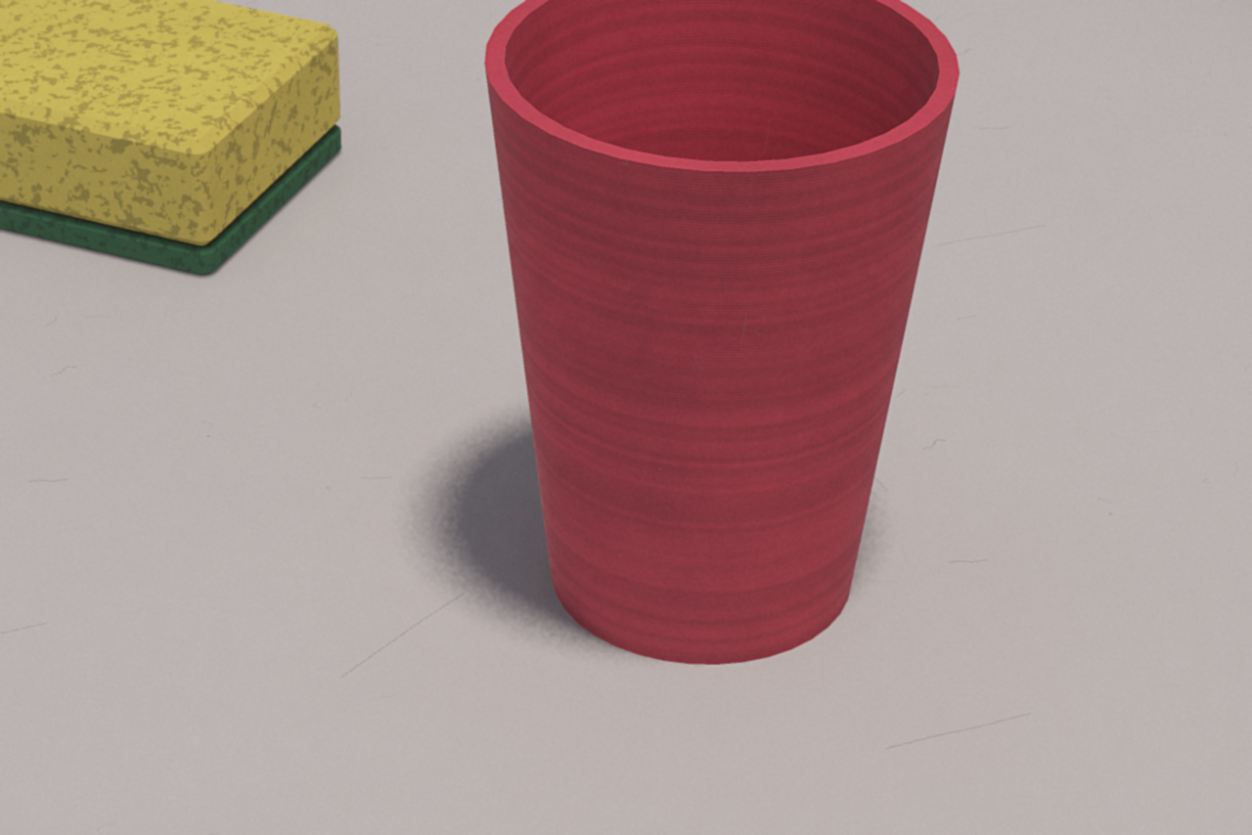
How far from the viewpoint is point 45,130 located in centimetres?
60.2

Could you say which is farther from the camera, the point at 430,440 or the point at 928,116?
the point at 430,440

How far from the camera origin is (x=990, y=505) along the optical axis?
54.7 cm

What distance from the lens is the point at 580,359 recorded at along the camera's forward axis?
1.568ft

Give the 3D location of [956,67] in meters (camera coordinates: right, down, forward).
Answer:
(0.049, -0.052, 0.476)

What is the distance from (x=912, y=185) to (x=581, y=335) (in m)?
0.054

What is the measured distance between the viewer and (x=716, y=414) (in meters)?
0.475

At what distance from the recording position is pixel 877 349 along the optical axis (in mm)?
482

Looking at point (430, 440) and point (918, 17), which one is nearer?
point (918, 17)

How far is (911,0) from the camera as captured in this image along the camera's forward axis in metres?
0.716

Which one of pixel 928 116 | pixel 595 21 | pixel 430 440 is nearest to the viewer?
pixel 928 116

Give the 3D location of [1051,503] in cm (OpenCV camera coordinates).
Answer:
(7.3, 1.5, 54.8)

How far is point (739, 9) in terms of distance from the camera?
507 millimetres

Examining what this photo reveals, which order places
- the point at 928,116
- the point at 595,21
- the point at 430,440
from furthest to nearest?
the point at 430,440, the point at 595,21, the point at 928,116

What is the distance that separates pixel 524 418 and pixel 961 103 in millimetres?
154

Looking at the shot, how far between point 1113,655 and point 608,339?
0.103 meters

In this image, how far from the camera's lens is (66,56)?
620 mm

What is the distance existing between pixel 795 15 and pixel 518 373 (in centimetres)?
10.4

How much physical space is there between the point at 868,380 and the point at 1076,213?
163 mm

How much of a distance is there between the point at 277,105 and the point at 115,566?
124 mm

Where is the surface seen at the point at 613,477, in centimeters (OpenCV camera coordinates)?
(-0.2, 0.9, 48.8)

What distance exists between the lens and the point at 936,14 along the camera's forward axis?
710mm
